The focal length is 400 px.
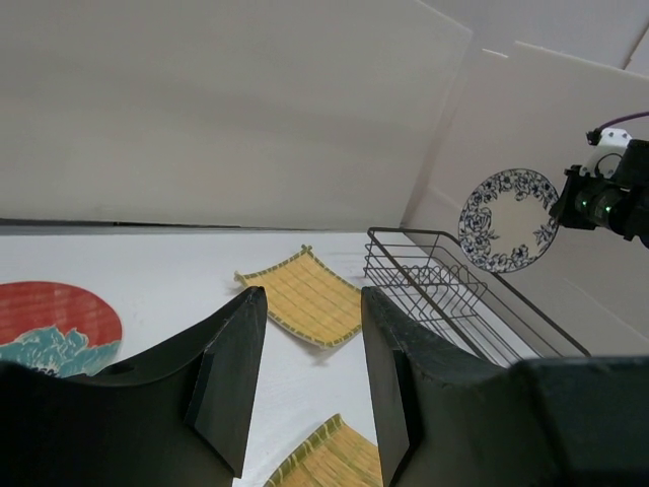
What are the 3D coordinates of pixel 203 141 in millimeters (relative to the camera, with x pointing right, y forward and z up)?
(-238, 757, 206)

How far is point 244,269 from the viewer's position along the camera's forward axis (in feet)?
2.488

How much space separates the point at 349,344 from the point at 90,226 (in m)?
0.516

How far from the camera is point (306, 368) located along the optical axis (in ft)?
1.950

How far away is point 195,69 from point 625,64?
87.8 cm

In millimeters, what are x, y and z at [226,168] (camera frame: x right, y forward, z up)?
(-207, 814, 165)

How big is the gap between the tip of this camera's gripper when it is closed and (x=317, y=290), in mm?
621

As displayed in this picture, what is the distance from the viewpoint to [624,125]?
2.387ft

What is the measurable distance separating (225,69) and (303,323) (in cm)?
46.9

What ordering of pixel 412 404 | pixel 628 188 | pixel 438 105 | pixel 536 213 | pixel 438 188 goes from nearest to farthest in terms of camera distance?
pixel 412 404, pixel 628 188, pixel 536 213, pixel 438 105, pixel 438 188

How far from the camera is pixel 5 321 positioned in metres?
0.485

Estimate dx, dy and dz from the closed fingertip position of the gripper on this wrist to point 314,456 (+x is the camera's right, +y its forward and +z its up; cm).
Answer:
(-0.9, 30.3, -22.1)

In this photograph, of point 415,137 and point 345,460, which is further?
point 415,137

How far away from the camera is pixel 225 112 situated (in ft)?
2.454

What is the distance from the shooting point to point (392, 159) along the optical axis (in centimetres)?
104.5

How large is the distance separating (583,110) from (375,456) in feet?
2.506

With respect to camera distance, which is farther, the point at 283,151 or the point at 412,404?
the point at 283,151

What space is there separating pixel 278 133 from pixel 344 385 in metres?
0.521

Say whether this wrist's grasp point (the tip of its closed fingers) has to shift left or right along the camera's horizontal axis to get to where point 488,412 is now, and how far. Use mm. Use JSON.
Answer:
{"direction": "right", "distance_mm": 23}

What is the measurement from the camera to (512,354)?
2.659 feet

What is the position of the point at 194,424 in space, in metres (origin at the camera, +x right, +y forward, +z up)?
(-0.024, 0.070, -0.031)

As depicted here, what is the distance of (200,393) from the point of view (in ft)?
0.240

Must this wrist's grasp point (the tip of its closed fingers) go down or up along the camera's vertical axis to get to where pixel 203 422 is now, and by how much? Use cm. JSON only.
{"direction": "down", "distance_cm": 1.7}

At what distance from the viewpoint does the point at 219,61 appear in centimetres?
69.1

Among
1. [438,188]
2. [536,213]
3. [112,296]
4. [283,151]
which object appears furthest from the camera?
[438,188]

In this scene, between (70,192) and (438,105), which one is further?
(438,105)

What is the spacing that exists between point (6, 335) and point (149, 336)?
6.29 inches
